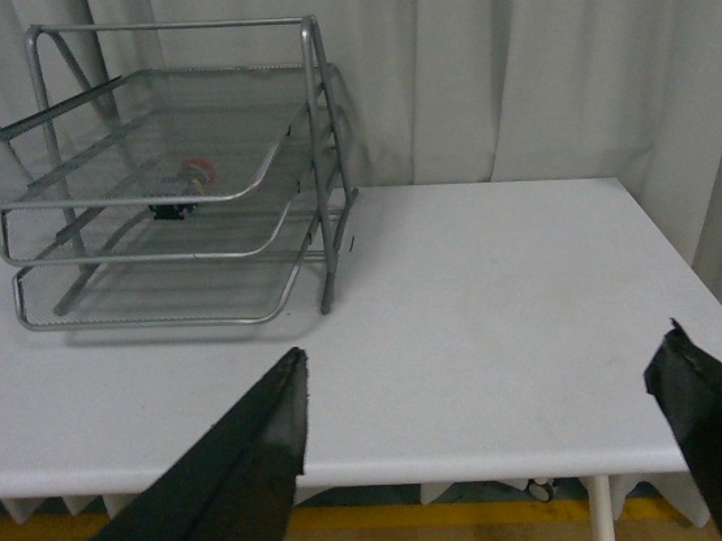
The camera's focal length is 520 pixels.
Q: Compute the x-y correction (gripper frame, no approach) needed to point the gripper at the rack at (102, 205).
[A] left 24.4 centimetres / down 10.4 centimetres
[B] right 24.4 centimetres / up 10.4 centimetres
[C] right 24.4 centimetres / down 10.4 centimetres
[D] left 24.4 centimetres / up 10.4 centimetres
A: A
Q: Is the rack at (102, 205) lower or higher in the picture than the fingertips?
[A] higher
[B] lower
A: A
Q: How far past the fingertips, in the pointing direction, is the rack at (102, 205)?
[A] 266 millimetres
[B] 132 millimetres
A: A
